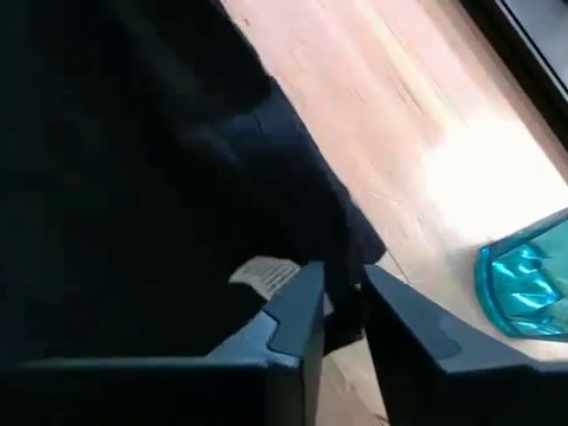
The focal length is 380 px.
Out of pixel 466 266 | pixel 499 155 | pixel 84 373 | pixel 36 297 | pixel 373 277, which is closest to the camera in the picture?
pixel 84 373

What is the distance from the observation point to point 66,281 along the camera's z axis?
0.15 meters

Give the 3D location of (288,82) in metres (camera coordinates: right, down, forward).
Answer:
(0.003, -0.074, 0.217)

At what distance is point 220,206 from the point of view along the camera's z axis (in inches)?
7.00

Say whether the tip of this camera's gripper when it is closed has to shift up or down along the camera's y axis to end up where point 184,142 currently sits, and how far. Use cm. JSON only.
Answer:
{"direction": "up", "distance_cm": 5.1}

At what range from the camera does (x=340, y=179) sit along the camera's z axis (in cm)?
20.8

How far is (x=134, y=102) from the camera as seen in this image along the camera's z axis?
18.1 cm

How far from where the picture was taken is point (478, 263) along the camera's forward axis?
222 millimetres

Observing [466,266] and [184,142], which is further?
[466,266]

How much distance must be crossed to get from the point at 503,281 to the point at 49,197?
0.739 feet

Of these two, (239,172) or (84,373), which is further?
(239,172)

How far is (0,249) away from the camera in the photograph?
5.76 inches

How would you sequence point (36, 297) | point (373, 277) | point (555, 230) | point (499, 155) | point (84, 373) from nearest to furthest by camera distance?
point (84, 373), point (373, 277), point (36, 297), point (555, 230), point (499, 155)

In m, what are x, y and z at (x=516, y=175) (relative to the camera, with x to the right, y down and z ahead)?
(0.169, -0.027, 0.266)

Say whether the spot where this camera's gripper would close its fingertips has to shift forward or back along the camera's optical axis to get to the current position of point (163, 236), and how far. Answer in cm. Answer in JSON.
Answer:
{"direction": "forward", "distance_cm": 6.0}

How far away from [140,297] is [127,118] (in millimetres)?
81

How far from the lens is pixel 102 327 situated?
14.9 centimetres

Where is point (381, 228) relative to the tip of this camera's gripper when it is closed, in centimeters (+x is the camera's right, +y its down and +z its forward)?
(3.6, -1.0, 9.9)

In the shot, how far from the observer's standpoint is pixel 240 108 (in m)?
0.20

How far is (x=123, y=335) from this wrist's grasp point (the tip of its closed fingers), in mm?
94

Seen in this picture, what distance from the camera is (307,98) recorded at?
0.717 feet

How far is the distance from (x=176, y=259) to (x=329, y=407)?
3.63 inches

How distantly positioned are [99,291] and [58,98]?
8.7 cm

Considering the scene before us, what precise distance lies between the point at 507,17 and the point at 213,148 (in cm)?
27.7

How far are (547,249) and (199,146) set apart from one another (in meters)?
0.18

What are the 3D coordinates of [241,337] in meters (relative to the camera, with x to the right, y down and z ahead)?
(-0.007, 0.021, 0.064)

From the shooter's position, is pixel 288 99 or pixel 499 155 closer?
pixel 288 99
